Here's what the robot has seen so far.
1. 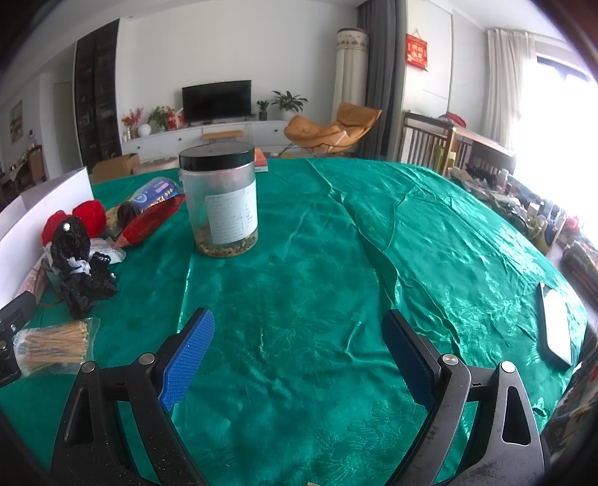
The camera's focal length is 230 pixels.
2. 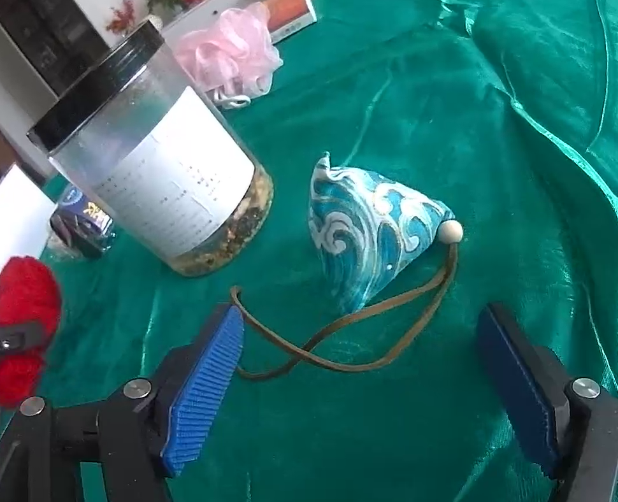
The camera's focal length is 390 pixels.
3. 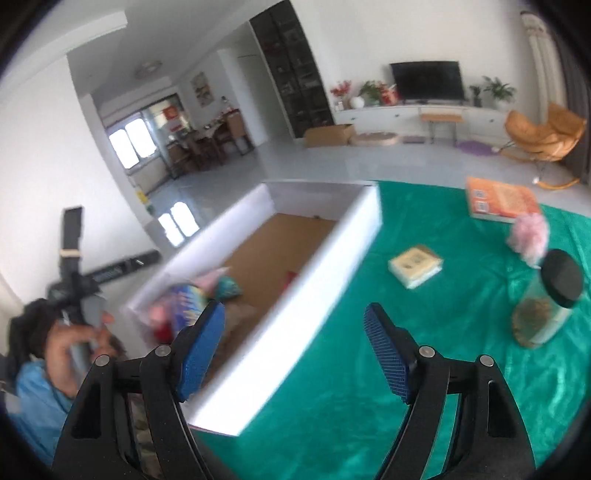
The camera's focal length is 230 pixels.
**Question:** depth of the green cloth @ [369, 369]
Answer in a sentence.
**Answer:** I'd say 0.2 meters.

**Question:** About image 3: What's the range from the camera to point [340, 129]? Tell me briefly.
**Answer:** Estimated at 2.4 meters.

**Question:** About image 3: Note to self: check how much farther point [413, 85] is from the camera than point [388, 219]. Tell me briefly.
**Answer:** Approximately 1.3 meters.

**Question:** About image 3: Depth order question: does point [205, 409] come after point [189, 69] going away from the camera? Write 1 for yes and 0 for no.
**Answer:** 0

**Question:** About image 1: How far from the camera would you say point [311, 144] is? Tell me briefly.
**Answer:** About 1.7 meters from the camera.

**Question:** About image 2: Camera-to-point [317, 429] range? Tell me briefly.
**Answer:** Depth: 0.1 meters.

